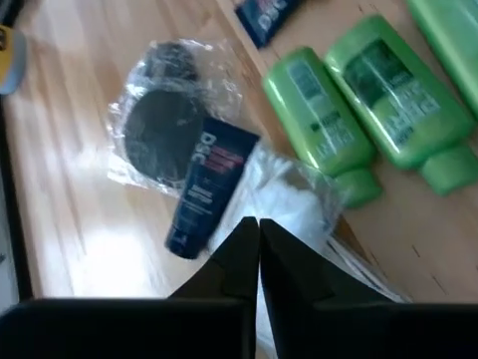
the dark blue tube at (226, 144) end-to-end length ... 10.2 centimeters
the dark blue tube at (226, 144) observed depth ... 23.5 centimeters
